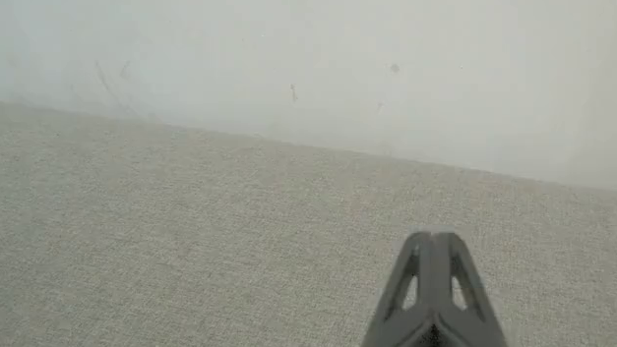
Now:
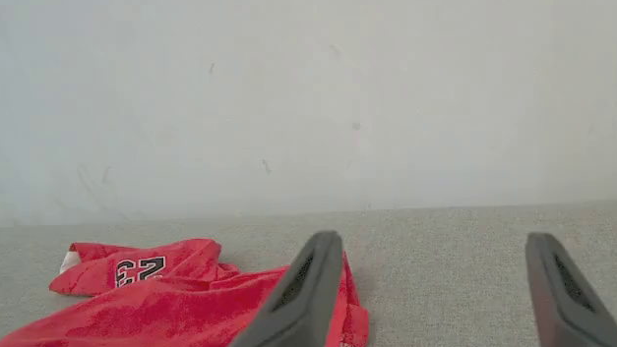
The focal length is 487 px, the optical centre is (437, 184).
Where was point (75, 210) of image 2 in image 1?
[85, 99]
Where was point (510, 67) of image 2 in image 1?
[566, 38]
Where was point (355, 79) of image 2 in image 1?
[404, 19]
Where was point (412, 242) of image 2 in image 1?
[441, 199]
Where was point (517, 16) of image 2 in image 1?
out of view
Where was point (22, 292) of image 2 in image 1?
[32, 176]
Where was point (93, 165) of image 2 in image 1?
[113, 56]
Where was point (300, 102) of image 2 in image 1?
[341, 32]
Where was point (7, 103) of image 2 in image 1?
out of view
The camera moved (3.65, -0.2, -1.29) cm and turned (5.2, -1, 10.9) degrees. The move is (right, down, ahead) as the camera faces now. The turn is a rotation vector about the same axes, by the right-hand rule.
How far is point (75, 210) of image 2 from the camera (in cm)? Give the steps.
In image 1: (85, 99)
Lens distortion: too large to triangulate
Depth ~ 67.4 cm
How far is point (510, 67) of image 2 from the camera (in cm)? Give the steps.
In image 1: (566, 38)
Lens distortion: small
Without the rotation = (566, 38) rotated by (-5.2, 1, -10.9) degrees = (547, 62)
Parallax in x = 547 - 510 = 37 px
Pixels from centre = 547 - 437 = 110 px
Depth = (focal length * move right - pixels from centre * move ahead) / parallax = (487 * 3.65 - 110 * (-1.29)) / 37 = (1777.55 - (-141.9)) / 37 = 1919.45 / 37 = 51.9 cm
